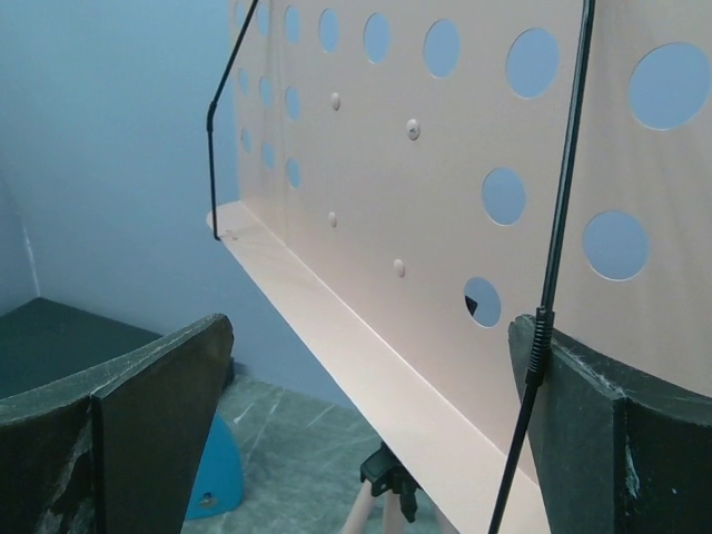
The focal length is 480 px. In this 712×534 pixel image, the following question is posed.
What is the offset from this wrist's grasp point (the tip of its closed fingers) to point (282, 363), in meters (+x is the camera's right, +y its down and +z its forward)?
(-0.126, 0.142, 0.666)

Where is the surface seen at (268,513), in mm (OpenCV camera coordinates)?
(-112, 318, 631)

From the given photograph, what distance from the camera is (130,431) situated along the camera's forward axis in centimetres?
9.6

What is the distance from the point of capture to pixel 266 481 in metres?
0.672

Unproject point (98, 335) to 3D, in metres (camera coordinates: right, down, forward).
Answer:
(-0.448, 0.119, 0.871)

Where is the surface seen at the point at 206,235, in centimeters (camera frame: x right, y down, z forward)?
(-23.3, -5.0, 77.2)

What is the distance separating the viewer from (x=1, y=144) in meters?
0.863

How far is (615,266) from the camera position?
0.472 ft

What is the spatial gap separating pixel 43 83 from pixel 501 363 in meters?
0.855

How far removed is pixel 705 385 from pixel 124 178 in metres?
0.831

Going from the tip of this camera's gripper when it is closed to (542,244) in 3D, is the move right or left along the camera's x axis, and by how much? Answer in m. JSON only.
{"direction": "right", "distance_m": 0.061}

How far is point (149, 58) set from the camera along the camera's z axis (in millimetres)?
681

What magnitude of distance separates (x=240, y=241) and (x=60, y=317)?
0.713m

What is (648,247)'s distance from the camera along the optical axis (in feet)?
0.444

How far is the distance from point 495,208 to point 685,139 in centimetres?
6.8

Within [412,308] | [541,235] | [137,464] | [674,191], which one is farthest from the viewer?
[412,308]

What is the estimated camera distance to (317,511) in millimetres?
635

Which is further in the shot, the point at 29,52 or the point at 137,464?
the point at 29,52

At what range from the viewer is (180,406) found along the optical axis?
0.118 metres

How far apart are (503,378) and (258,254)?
21.5 cm

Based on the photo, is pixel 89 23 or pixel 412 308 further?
pixel 89 23

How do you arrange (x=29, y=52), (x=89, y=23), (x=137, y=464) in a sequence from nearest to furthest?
1. (x=137, y=464)
2. (x=89, y=23)
3. (x=29, y=52)

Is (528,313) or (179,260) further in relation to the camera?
(179,260)

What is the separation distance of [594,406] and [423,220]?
13.9 centimetres

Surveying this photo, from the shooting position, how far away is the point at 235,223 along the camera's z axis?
39.5cm

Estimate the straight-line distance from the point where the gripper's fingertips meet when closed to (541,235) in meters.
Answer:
0.069

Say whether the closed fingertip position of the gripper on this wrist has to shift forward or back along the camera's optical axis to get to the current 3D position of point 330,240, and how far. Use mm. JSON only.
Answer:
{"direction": "forward", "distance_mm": 146}
